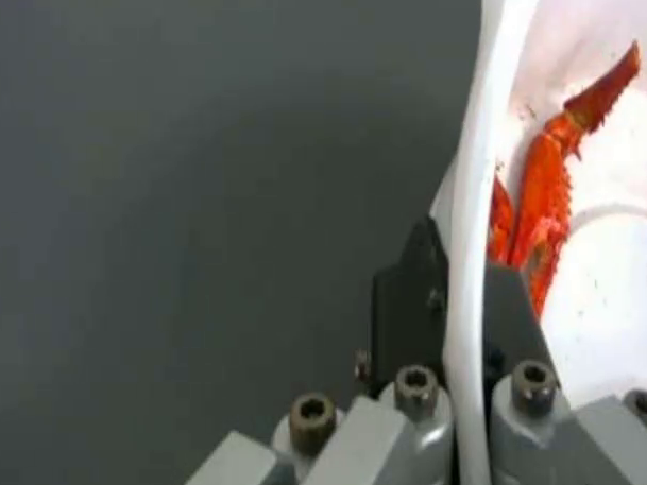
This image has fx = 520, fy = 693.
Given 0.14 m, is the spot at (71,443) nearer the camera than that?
no

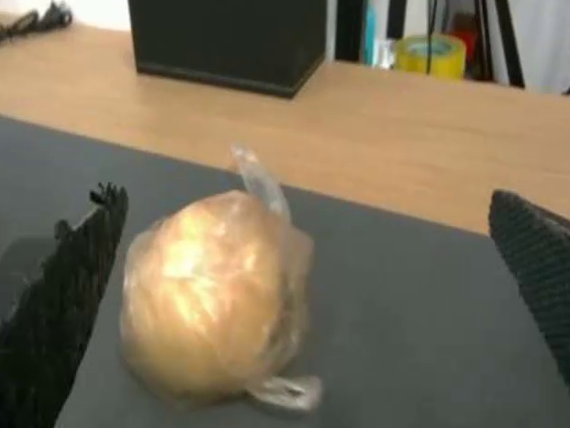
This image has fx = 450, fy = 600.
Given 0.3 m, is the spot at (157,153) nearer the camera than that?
no

